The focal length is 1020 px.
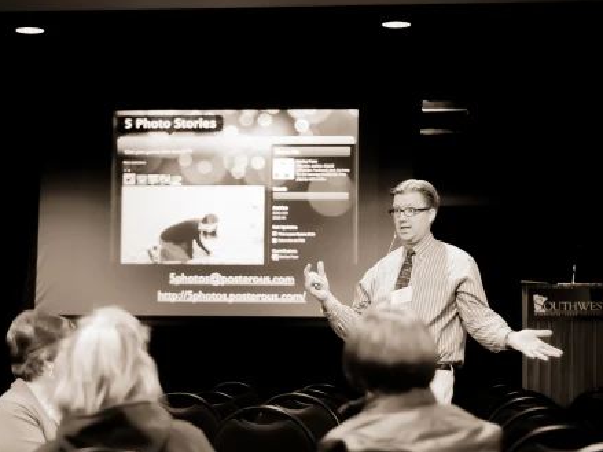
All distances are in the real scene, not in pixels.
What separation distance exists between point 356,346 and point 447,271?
2283 millimetres

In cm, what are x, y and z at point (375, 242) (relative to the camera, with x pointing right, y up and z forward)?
(46, -10, 643)

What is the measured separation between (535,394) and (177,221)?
9.38 feet

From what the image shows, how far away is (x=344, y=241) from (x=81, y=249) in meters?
1.70

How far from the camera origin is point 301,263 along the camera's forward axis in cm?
640

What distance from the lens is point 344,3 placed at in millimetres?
5241

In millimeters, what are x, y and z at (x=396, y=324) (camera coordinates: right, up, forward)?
(220, -230, 2380)

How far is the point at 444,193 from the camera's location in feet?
45.2

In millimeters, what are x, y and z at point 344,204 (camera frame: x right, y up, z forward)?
(267, 139, 6441)

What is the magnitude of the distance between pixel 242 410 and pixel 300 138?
10.4 feet

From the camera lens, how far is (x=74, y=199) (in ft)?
21.7

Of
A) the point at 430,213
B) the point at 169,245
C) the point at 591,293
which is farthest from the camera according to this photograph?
the point at 591,293

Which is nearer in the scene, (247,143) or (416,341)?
(416,341)

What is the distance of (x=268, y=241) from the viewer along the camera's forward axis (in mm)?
6417

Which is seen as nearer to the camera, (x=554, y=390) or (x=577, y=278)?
(x=554, y=390)

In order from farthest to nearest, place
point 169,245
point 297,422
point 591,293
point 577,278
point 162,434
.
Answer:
point 577,278, point 591,293, point 169,245, point 297,422, point 162,434

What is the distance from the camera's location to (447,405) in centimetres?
231

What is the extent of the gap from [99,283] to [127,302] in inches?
9.1

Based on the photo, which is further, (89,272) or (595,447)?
(89,272)

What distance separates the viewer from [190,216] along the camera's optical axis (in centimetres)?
646

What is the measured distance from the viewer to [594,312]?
27.4 ft

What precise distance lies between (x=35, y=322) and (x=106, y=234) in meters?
3.27

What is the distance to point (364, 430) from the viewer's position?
2242 millimetres
